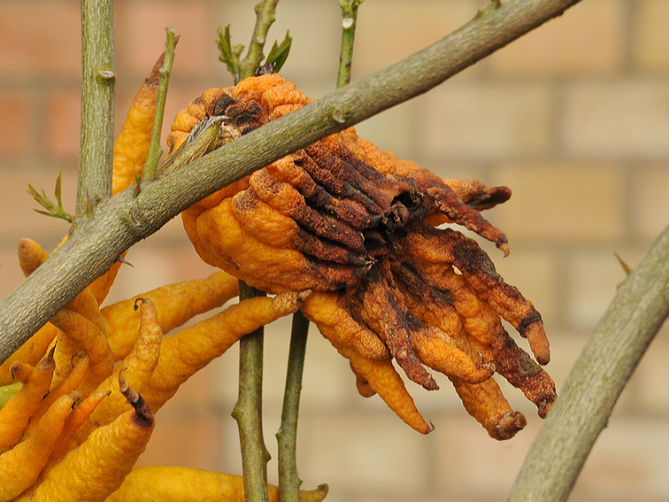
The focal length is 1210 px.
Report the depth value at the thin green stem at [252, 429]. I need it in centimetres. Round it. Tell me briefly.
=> Close to 54 centimetres.
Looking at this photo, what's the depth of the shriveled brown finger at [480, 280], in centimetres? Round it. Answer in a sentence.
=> I'd estimate 51 centimetres.
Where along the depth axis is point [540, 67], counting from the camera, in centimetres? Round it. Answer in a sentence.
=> Point [540, 67] sits about 116 centimetres away.
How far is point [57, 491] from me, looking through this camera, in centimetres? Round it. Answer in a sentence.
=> It's roughly 49 centimetres from the lens.
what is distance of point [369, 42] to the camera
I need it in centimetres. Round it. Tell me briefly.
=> Estimated at 118 centimetres.
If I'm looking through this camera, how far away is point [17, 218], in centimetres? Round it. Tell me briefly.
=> Somewhere near 117 centimetres.
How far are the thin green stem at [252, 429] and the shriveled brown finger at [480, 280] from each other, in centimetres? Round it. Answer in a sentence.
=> That's roughly 12 centimetres.
